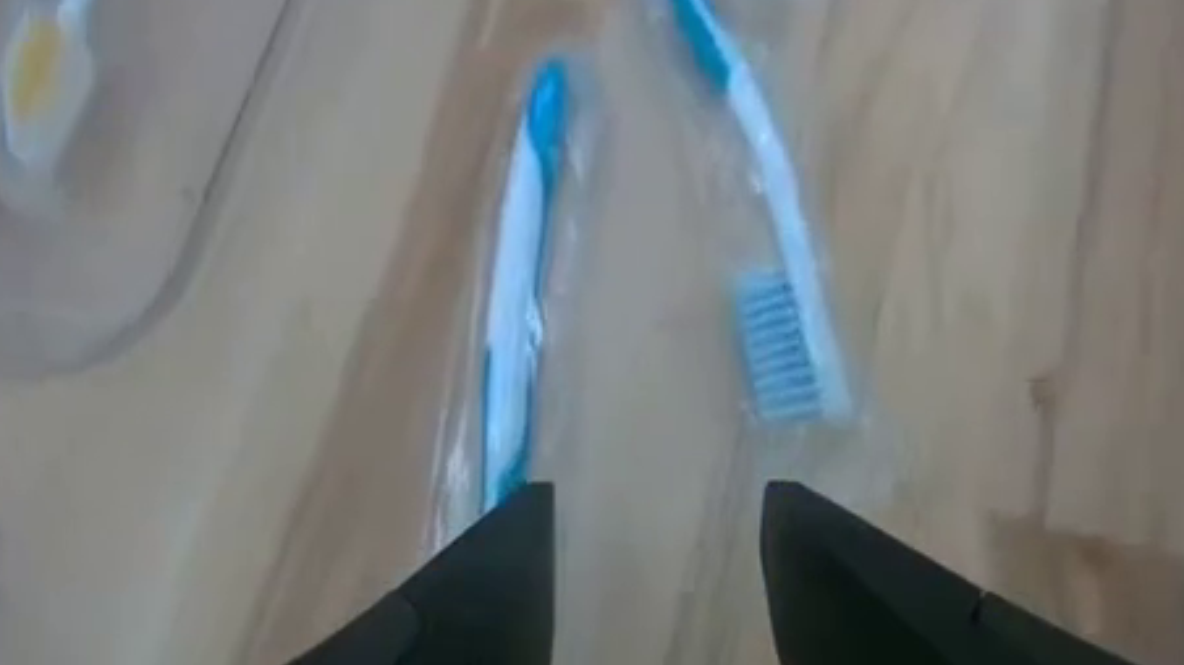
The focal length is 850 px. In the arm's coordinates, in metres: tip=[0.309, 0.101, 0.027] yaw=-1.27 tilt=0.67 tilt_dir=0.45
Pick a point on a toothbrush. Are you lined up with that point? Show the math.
Toothbrush: at (789, 346)
Where the gripper would land if it went straight down: (682, 538)
Gap right in the picture ≈ 0.021 m
Gap up in the picture ≈ 0.033 m
Picture right, in the arm's axes = (cos(yaw), sin(yaw)) = (cos(-1.27), sin(-1.27)) = (0.296, -0.955)
Picture up, in the arm's axes = (-sin(yaw), cos(yaw)) = (0.955, 0.296)
Move = gap right × picture right + gap up × picture up = 0.021 × (0.296, -0.955) + 0.033 × (0.955, 0.296) = (0.038, -0.010) m
Target = tip + move = (0.309, 0.101) + (0.038, -0.010) = (0.347, 0.091) m
Distance to move = √(0.038² + (-0.010)²) = 0.039 m
Lined up (within 0.02 m)? 0.039 ≥ 0.02, so no
